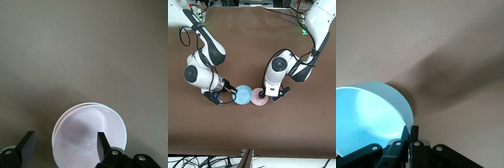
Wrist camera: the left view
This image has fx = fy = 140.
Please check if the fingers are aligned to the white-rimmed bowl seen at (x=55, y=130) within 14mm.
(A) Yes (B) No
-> B
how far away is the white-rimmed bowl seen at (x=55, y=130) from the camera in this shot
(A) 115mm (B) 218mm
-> B
